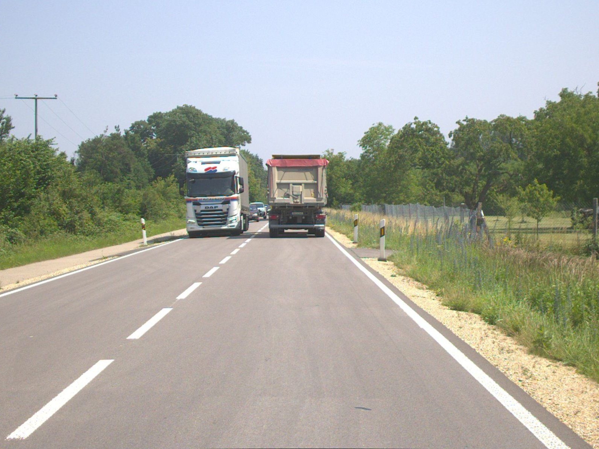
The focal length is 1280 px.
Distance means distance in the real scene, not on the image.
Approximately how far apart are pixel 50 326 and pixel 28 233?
3165cm

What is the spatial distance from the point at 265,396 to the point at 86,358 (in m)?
3.13

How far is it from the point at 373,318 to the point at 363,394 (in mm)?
6736

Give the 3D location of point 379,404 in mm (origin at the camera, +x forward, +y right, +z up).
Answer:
(9833, 612, -1373)

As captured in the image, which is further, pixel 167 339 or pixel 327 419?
pixel 167 339

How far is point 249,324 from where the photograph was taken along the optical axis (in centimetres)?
1591

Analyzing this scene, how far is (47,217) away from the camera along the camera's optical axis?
50111mm

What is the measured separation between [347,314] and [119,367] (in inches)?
248

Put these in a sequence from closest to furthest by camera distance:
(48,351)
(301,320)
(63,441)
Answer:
(63,441) < (48,351) < (301,320)

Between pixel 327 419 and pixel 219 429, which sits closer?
pixel 219 429

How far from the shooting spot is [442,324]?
16104 mm

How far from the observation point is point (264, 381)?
10.9 m

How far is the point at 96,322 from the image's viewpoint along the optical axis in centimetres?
1659

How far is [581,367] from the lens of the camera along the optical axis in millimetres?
12925

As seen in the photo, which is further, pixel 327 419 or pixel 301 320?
pixel 301 320

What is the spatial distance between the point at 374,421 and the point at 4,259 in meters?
30.1

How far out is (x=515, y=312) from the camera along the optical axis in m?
16.7

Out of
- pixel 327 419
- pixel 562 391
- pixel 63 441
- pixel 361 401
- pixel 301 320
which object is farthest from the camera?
pixel 301 320

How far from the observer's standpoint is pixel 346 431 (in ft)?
28.2

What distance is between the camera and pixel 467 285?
21.6 meters

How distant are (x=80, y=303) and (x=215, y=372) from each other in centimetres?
892

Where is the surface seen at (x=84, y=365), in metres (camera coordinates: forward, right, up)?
(12.07, -2.02, -1.32)

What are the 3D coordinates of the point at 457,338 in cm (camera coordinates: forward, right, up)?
(1437, 177, -127)
